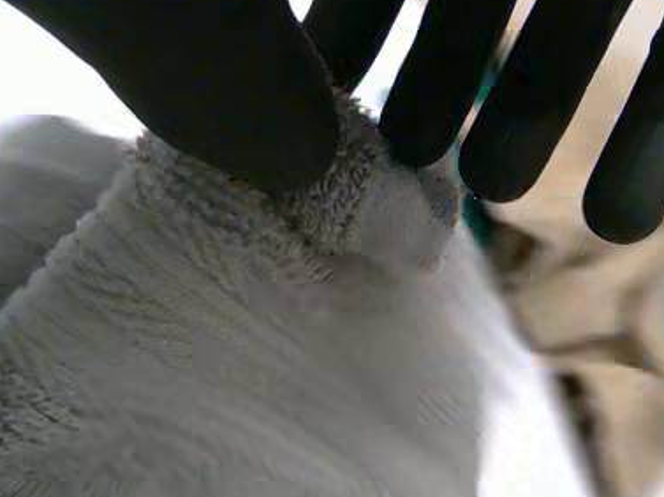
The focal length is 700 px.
Question: How far into the scene is the spot at pixel (511, 275), counting from the camera?
(1) 40.4 cm (2) 72.4 cm
Answer: 1

Question: Depth estimate for the spot at pixel (590, 462), please.
(1) 40.0 cm (2) 21.9 cm
Answer: 1

Question: What's the extra depth of the spot at pixel (661, 339) beyond the spot at pixel (578, 205)?
(1) 2.2 cm (2) 3.8 cm (3) 6.3 cm (4) 10.6 cm
Answer: 3

Question: At what distance from the camera does the spot at pixel (650, 311) appear?
(1) 97.1 cm (2) 45.3 cm (3) 9.8 cm (4) 21.1 cm
Answer: 2

Question: checking depth order, the spot at pixel (529, 494) or the spot at pixel (550, 341) nearer the camera?
(1) the spot at pixel (550, 341) (2) the spot at pixel (529, 494)
Answer: 2

